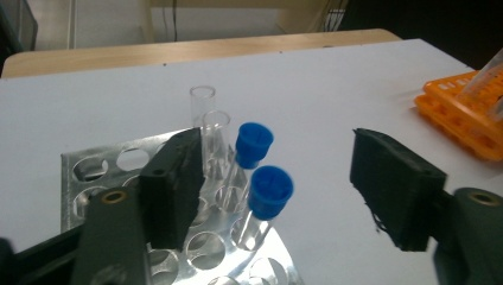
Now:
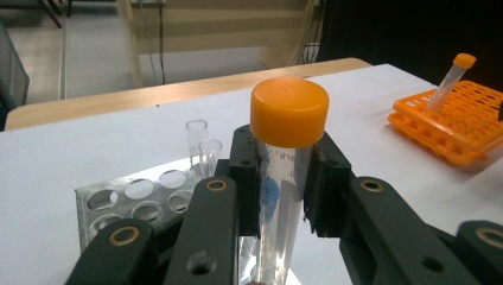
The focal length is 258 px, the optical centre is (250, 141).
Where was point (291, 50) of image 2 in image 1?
[312, 15]
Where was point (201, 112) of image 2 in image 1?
[210, 75]
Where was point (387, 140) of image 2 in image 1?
[410, 125]
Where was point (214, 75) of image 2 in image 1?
[228, 36]
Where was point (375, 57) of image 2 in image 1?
[406, 30]
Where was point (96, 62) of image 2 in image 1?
[107, 12]
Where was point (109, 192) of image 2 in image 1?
[101, 160]
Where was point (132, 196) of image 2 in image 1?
[124, 167]
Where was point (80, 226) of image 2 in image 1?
[63, 197]
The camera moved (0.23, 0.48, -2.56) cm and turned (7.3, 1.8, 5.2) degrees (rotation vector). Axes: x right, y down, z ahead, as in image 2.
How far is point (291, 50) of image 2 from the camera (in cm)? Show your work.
In image 1: (312, 15)
Lens distortion: small
Corrected for the turn = (312, 15) rotated by (-7.3, -1.8, -5.2) degrees = (291, 50)
Shift in x = 291 - 291 = 0 px, too small to triangulate
Estimated depth ~ 194.0 cm
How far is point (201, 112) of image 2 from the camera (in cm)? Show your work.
In image 1: (210, 75)
Lens distortion: small
Corrected for the turn = (210, 75) rotated by (-7.3, -1.8, -5.2) degrees = (198, 113)
Shift in x = 198 - 201 = -3 px, too small to triangulate
Estimated depth ~ 39.7 cm
